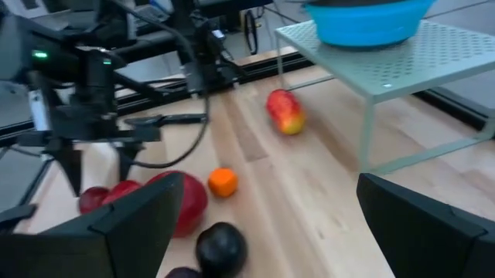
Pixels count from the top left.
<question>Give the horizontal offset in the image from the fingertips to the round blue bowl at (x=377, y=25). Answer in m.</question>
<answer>0.151 metres to the right to line up with the round blue bowl at (x=377, y=25).</answer>
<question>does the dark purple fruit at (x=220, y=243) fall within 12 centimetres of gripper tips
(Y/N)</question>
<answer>N.</answer>
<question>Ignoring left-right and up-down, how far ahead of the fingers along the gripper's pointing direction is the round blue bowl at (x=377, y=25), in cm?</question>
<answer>The round blue bowl at (x=377, y=25): 25.0 centimetres.</answer>
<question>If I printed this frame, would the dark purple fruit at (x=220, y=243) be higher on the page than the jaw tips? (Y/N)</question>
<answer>N.</answer>
